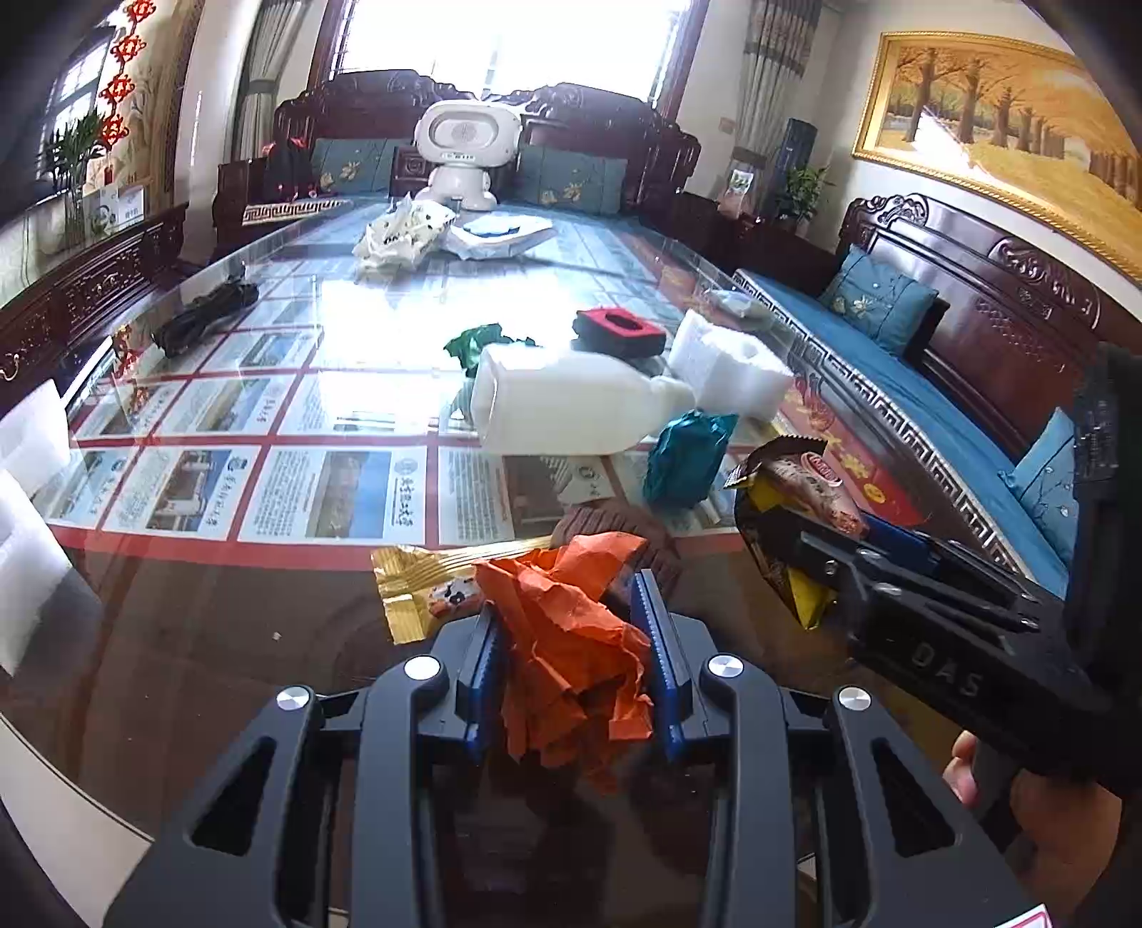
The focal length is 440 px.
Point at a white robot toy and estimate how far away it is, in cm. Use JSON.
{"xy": [465, 150], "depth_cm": 82.3}
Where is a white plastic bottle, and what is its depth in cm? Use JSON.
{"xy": [572, 411], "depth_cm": 23.7}
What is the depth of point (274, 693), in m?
0.123
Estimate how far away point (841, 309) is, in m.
1.433
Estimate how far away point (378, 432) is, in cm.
24.5
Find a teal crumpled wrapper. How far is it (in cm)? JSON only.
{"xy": [686, 457], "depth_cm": 22.9}
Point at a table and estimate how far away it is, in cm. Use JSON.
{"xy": [215, 643], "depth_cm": 12.6}
